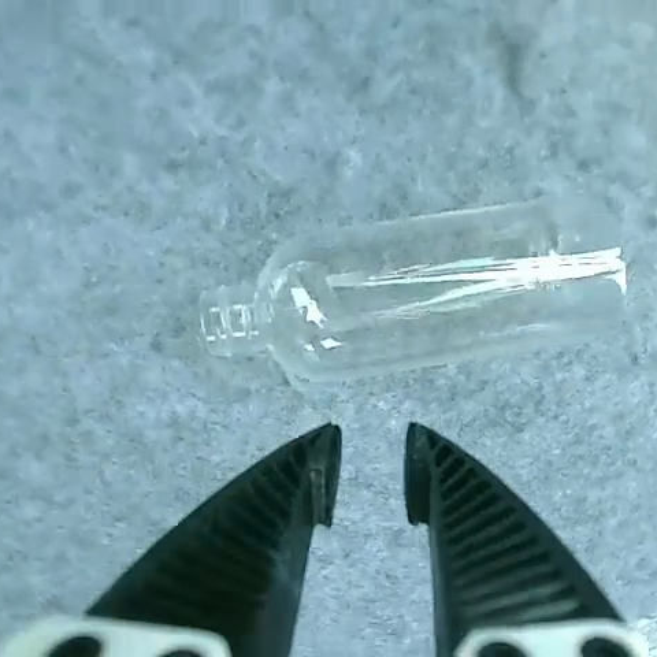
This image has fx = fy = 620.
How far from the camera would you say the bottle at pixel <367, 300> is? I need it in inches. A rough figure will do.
8 inches
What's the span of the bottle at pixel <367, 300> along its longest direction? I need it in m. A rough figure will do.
0.14 metres
